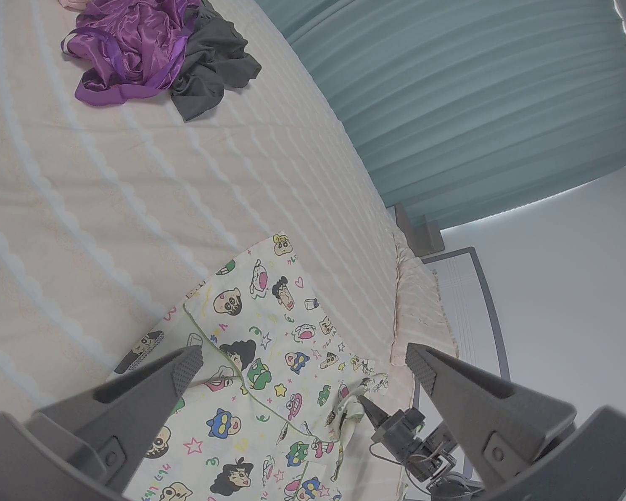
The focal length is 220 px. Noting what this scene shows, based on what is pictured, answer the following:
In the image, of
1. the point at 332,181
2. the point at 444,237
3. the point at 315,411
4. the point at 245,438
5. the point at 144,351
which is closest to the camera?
the point at 144,351

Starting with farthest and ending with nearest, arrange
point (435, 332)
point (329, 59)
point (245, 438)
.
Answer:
point (329, 59) → point (435, 332) → point (245, 438)

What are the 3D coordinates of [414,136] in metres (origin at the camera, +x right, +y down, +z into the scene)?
(0.664, -0.727, 1.227)

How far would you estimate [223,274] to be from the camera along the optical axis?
0.289 m

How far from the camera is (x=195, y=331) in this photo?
236 millimetres

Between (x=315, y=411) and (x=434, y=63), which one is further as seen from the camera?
(x=434, y=63)

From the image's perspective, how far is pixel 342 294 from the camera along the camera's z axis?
1.827 feet

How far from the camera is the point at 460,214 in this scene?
153.0 centimetres

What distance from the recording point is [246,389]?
26.4 centimetres

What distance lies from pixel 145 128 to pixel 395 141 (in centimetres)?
142.4

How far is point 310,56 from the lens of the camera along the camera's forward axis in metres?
1.040

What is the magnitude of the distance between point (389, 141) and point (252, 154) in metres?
1.213

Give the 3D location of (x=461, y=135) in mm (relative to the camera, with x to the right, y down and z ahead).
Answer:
(960, -720, 1124)

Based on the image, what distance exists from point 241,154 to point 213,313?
29.2 centimetres

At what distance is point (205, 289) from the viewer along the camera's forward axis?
0.861 feet

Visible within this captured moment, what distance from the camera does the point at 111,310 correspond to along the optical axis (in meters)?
0.166

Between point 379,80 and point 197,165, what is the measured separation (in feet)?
4.256

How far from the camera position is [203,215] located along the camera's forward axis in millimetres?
289

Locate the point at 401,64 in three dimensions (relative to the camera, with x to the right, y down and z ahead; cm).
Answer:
(52.5, -106.6, 95.5)

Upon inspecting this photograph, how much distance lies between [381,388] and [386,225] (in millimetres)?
847

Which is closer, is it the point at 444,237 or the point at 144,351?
the point at 144,351

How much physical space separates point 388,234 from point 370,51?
3.511 ft

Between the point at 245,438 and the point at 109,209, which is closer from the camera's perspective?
the point at 109,209
